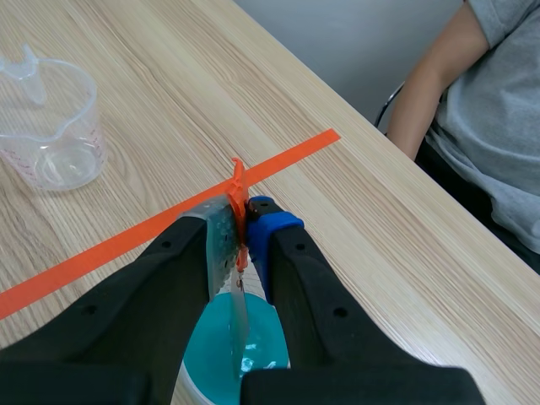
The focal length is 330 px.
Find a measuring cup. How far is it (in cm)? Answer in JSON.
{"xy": [51, 138], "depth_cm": 23.8}
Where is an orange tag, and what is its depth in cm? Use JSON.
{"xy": [239, 207], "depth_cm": 12.1}
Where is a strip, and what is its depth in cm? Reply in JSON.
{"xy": [61, 274], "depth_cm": 27.0}
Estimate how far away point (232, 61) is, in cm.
47.7
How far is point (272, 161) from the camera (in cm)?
38.9
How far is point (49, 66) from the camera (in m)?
0.280
